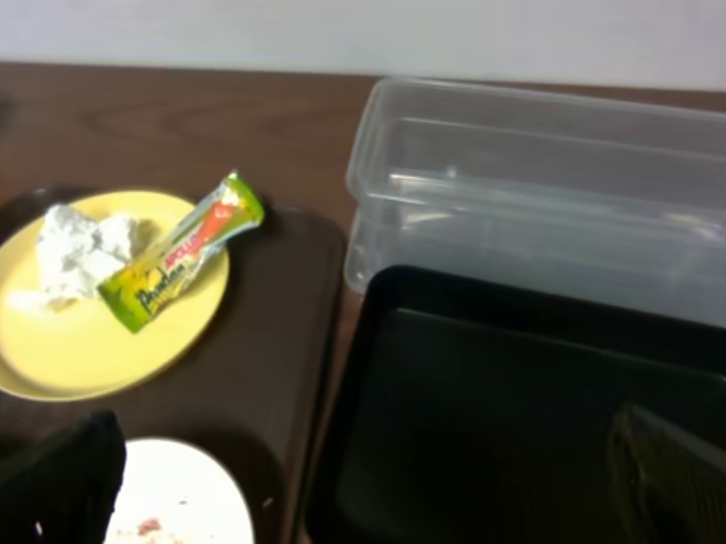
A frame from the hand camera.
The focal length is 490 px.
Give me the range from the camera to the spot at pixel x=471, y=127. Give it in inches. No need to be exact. It's about 15 in away.
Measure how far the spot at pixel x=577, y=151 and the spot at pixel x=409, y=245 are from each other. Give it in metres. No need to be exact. Approximately 0.16 m.
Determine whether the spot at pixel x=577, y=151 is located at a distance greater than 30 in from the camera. Nope.
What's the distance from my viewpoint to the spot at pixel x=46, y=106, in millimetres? Maybe 523 mm.
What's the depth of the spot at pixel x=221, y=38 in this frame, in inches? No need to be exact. The camera is 21 in from the spot at pixel x=221, y=38.
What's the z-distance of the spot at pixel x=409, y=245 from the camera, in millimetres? 363 mm from the camera.
